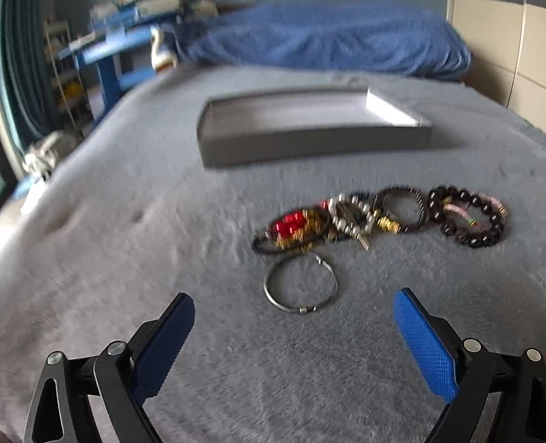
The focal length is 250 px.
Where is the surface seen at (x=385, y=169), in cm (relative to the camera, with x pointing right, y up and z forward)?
(12.2, 5.7, 25.4)

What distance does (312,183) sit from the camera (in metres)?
0.240

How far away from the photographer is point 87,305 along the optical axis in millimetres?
145

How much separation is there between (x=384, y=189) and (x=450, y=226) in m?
0.071

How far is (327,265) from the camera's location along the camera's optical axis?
0.546ft

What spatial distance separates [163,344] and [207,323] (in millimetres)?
61

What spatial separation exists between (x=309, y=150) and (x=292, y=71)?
0.623 metres

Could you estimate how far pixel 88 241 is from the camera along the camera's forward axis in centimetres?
19.4

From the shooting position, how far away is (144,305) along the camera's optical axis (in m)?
0.148

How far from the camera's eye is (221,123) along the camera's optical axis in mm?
376

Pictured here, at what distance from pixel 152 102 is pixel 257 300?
0.565m

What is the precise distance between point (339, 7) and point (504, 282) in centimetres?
135.0

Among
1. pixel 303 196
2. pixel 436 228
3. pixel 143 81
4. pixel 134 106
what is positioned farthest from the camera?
pixel 143 81

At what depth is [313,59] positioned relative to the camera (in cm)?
84.7

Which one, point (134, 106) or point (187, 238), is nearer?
point (187, 238)

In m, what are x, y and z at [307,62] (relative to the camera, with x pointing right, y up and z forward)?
(0.122, 0.628, 0.854)

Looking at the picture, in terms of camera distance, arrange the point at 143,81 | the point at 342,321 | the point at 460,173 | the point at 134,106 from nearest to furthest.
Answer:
1. the point at 342,321
2. the point at 460,173
3. the point at 134,106
4. the point at 143,81

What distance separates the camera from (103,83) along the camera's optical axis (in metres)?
1.319

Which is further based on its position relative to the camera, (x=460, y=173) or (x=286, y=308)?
(x=460, y=173)

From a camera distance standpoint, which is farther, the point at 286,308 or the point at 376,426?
the point at 286,308

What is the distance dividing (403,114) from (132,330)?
42.0 cm

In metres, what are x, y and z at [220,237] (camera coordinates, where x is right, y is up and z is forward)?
(-0.041, -0.012, 0.194)

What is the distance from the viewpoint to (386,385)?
0.100m
